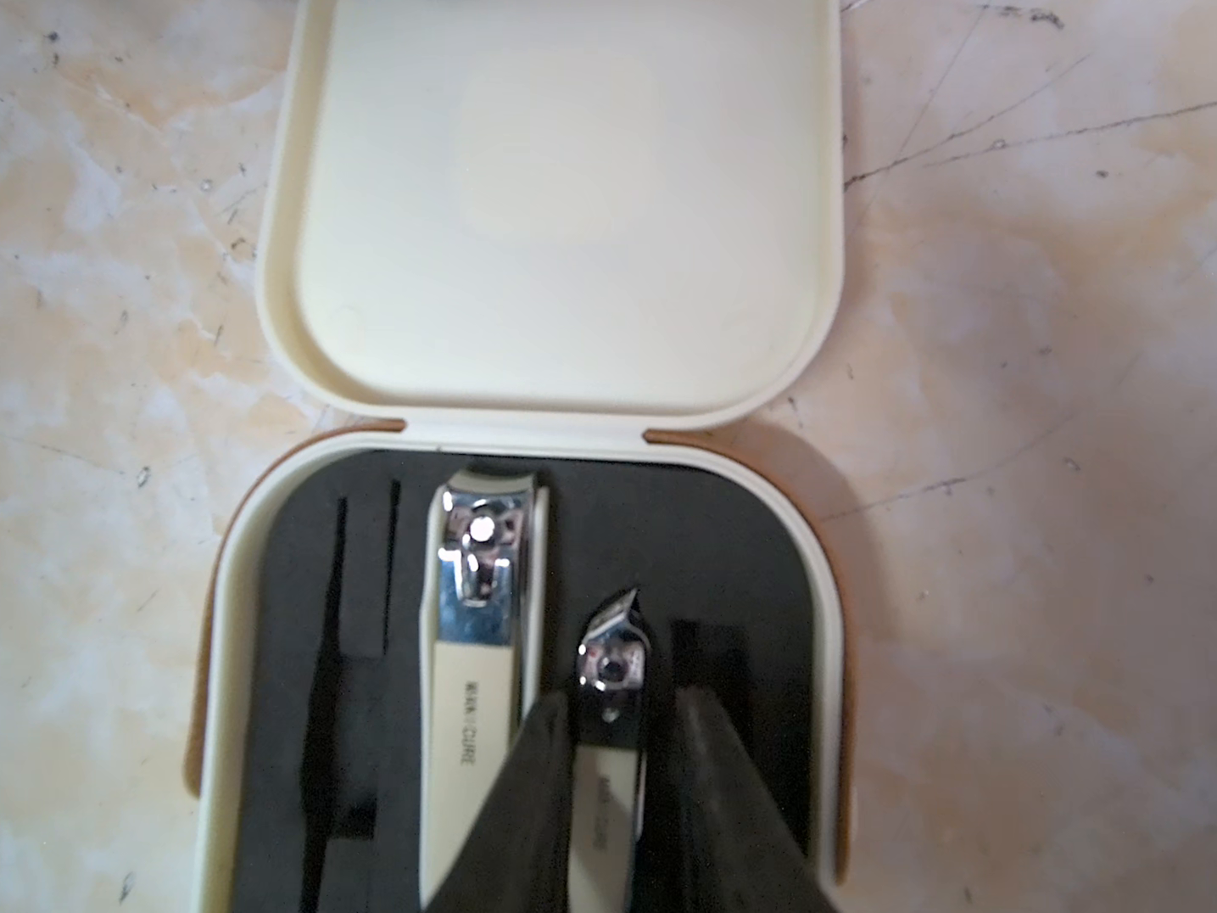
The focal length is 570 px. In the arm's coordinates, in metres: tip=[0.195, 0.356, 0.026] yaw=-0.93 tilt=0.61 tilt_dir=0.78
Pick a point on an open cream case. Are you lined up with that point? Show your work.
Open cream case: pixel (824, 625)
Going straight down, the gripper lands at: (617, 732)
Error right in the image: about 0.038 m
Error up in the image: about 0.018 m
Image right, in the arm's axes = (cos(yaw), sin(yaw)) = (cos(-0.93), sin(-0.93)) = (0.598, -0.802)
Image up, in the arm's axes = (-sin(yaw), cos(yaw)) = (0.802, 0.598)
Move = error right * image right + error up * image up = 0.038 * (0.598, -0.802) + 0.018 * (0.802, 0.598) = (0.037, -0.020) m
New position = tip + move = (0.195, 0.356) + (0.037, -0.020) = (0.232, 0.336) m
Length of the move = sqrt(0.037^2 + (-0.020)^2) = 0.042 m
Lined up (within 0.02 m)? 0.042 >= 0.02, so no
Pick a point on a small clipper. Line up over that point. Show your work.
Small clipper: pixel (612, 663)
Going straight down, the gripper lands at: (617, 732)
Error right in the image: about -0.001 m
Error up in the image: about 0.012 m
Image right, in the arm's axes = (cos(yaw), sin(yaw)) = (cos(-0.93), sin(-0.93)) = (0.598, -0.802)
Image up, in the arm's axes = (-sin(yaw), cos(yaw)) = (0.802, 0.598)
Move = error right * image right + error up * image up = -0.001 * (0.598, -0.802) + 0.012 * (0.802, 0.598) = (0.009, 0.008) m
New position = tip + move = (0.195, 0.356) + (0.009, 0.008) = (0.204, 0.364) m
Length of the move = sqrt(0.009^2 + 0.008^2) = 0.012 m
Lined up to begin with (within 0.02 m)? 0.012 < 0.02, so yes
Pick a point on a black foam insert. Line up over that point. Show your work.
Black foam insert: pixel (722, 536)
Going straight down, the gripper lands at: (617, 732)
Error right in the image: about 0.020 m
Error up in the image: about 0.033 m
Image right, in the arm's axes = (cos(yaw), sin(yaw)) = (cos(-0.93), sin(-0.93)) = (0.598, -0.802)
Image up, in the arm's axes = (-sin(yaw), cos(yaw)) = (0.802, 0.598)
Move = error right * image right + error up * image up = 0.020 * (0.598, -0.802) + 0.033 * (0.802, 0.598) = (0.038, 0.004) m
New position = tip + move = (0.195, 0.356) + (0.038, 0.004) = (0.233, 0.360) m
Length of the move = sqrt(0.038^2 + 0.004^2) = 0.038 m
Lined up to begin with (within 0.02 m)? 0.038 >= 0.02, so no
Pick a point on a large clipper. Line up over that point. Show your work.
Large clipper: pixel (481, 625)
Going straight down, the gripper lands at: (617, 732)
Error right in the image: about -0.025 m
Error up in the image: about 0.017 m
Image right, in the arm's axes = (cos(yaw), sin(yaw)) = (cos(-0.93), sin(-0.93)) = (0.598, -0.802)
Image up, in the arm's axes = (-sin(yaw), cos(yaw)) = (0.802, 0.598)
Move = error right * image right + error up * image up = -0.025 * (0.598, -0.802) + 0.017 * (0.802, 0.598) = (-0.001, 0.030) m
New position = tip + move = (0.195, 0.356) + (-0.001, 0.030) = (0.194, 0.386) m
Length of the move = sqrt((-0.001)^2 + 0.030^2) = 0.030 m
Lined up to begin with (within 0.02 m)? 0.030 >= 0.02, so no
